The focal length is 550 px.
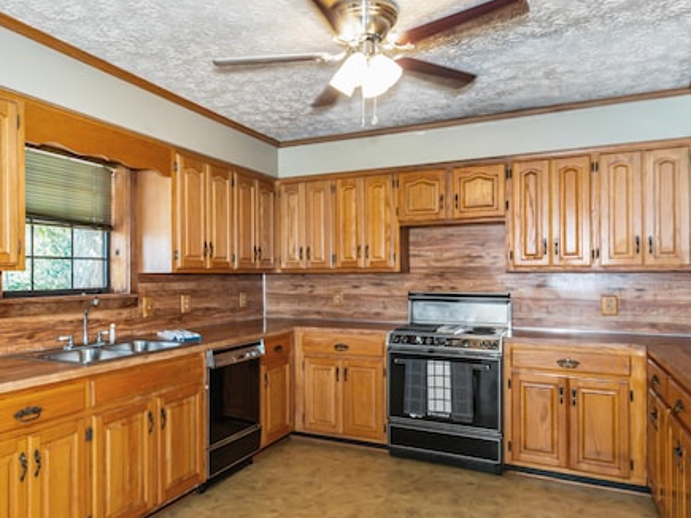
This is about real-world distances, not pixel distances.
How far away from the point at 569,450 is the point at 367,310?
187cm

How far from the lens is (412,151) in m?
4.42

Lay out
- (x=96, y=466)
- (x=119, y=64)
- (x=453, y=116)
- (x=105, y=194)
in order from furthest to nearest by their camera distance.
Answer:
(x=453, y=116)
(x=105, y=194)
(x=119, y=64)
(x=96, y=466)

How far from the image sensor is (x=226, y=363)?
3435 mm

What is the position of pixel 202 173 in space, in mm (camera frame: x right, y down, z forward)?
(-1018, -602, 3851)

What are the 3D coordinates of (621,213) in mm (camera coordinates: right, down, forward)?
(1811, -295, 3859)

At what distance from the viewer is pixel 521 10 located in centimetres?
194

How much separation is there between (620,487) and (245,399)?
2.41m

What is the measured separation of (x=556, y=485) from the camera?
11.9ft

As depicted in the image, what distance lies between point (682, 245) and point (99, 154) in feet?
11.8

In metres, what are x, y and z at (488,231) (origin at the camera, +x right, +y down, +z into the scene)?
(1.10, -0.21, 4.45)

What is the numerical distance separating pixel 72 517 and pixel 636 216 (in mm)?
3736

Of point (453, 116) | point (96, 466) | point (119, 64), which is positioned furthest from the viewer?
point (453, 116)

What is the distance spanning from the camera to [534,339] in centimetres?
380

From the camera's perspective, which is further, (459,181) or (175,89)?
(459,181)

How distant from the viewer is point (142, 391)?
2.75 meters

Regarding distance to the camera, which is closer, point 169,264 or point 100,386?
point 100,386

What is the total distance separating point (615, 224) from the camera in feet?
12.7

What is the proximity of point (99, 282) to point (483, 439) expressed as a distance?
9.06 feet

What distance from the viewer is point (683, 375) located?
250 centimetres

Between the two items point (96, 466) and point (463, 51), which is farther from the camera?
point (463, 51)

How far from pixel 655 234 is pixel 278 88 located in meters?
2.59

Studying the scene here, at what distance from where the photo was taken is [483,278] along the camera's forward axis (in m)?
4.46
